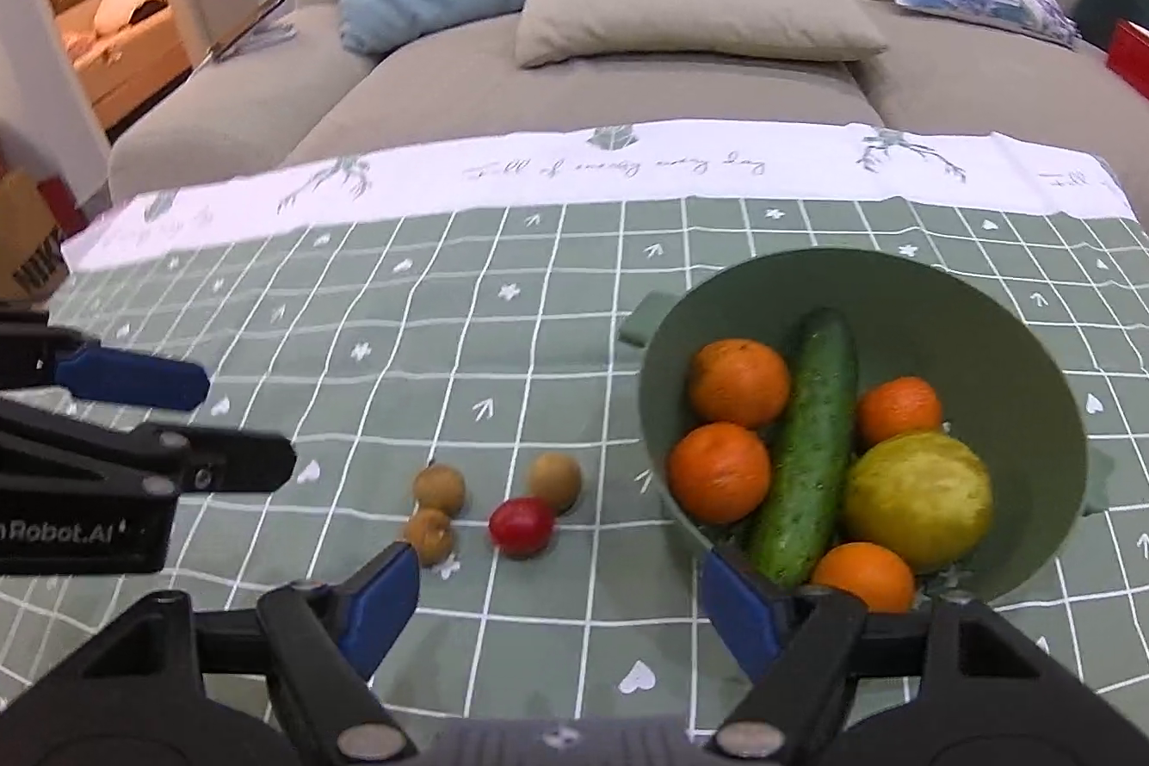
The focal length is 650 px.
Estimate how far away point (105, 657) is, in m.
0.064
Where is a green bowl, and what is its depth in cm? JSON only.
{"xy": [914, 318], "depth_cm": 29.4}
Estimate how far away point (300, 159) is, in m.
0.702
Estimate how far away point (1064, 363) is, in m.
0.322
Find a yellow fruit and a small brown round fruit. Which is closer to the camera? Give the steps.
Yellow fruit: at (918, 497), depth ≈ 22.8 cm
Small brown round fruit: at (555, 477), depth ≈ 30.7 cm
Comparison: 22.8 < 30.7
Closer to the camera: yellow fruit
